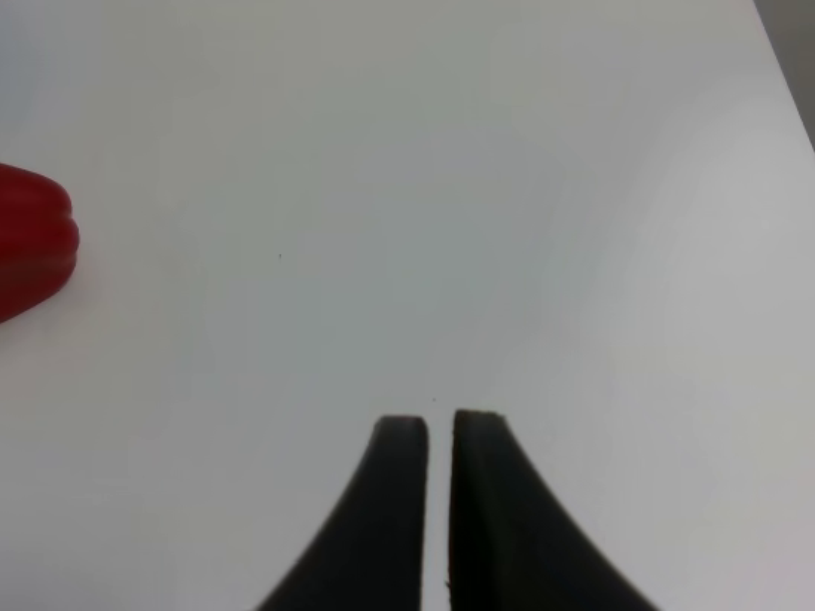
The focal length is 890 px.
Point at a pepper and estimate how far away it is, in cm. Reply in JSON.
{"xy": [0, 247], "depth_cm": 39.0}
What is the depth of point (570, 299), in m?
0.442
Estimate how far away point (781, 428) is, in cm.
39.5
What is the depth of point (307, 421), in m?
0.395
